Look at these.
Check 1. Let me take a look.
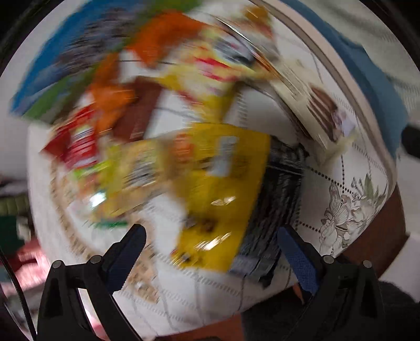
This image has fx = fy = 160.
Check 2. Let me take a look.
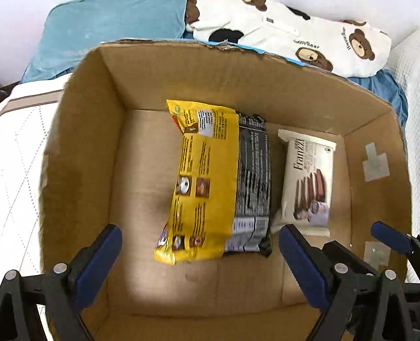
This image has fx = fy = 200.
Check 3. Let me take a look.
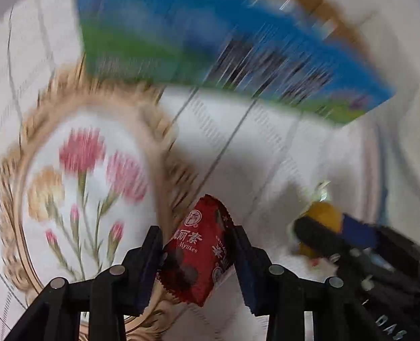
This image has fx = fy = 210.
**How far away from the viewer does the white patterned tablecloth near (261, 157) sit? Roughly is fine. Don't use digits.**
twenty-six centimetres

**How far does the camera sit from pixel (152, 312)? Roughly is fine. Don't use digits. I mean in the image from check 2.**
seventeen centimetres

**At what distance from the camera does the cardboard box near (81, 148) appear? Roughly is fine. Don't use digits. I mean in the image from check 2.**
fourteen centimetres

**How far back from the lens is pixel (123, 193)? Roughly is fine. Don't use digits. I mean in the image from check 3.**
twenty centimetres

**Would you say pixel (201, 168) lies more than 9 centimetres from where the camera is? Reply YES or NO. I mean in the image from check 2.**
YES

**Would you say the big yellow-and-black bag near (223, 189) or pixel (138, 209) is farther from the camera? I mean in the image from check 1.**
pixel (138, 209)

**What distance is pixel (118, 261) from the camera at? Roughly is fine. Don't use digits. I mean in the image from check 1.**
seven centimetres

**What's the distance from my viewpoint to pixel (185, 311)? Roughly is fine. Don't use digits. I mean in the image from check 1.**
nineteen centimetres

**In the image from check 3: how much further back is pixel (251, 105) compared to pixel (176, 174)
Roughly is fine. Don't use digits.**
five centimetres

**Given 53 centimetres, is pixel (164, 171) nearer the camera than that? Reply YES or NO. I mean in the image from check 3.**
YES

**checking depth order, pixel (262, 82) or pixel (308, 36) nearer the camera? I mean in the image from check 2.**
pixel (262, 82)

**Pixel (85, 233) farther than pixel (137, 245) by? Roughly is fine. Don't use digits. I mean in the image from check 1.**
eleven centimetres

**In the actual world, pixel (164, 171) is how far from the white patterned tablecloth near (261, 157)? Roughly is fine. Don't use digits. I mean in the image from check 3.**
twelve centimetres

